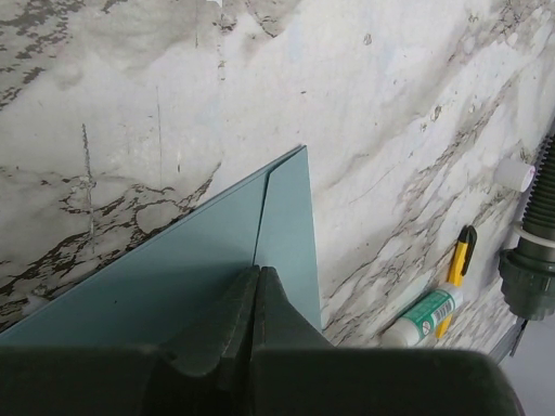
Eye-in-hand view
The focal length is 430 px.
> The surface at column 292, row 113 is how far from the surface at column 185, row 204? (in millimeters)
45 millimeters.
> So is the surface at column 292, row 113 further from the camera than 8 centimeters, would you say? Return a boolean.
True
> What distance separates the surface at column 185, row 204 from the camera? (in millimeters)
120 millimeters.
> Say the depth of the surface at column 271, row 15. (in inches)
4.6 inches.
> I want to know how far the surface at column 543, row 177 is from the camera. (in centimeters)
37.4 centimeters.
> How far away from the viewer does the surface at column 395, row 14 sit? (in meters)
0.155 meters.
